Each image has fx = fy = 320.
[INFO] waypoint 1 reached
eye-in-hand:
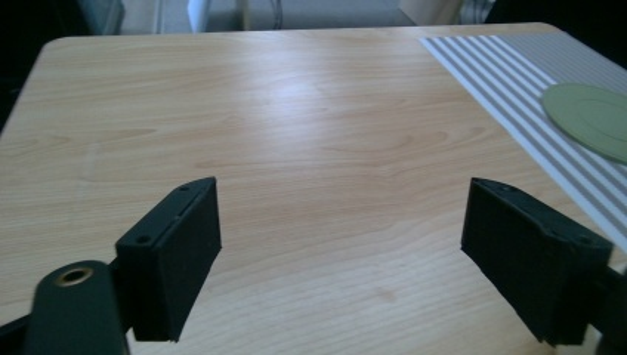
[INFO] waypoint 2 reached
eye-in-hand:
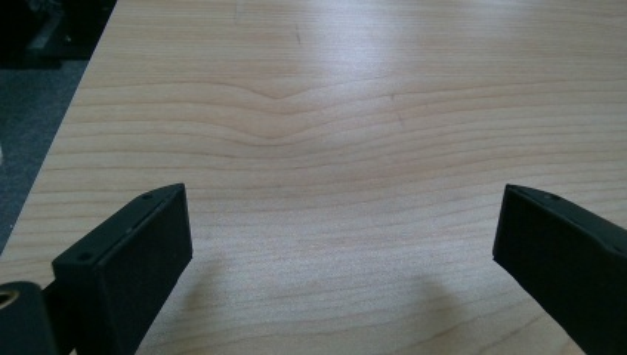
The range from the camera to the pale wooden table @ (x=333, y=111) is 151 millimeters.
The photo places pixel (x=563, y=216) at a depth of 71 millimeters.
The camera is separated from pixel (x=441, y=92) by 164 millimeters.
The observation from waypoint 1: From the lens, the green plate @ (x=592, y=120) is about 384 millimeters away.
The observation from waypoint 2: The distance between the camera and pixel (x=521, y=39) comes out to 198 millimeters.
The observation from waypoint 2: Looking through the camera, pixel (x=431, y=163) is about 138 millimeters away.
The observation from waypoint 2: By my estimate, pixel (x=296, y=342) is 97 millimeters from the camera.
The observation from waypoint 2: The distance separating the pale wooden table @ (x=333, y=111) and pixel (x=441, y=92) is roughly 59 millimeters.
